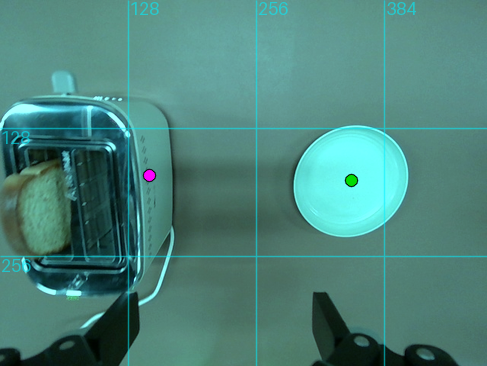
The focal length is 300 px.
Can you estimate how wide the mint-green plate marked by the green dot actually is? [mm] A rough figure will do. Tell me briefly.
Something like 202 mm.

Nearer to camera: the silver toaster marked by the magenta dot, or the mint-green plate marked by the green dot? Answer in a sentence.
The silver toaster is closer to the camera.

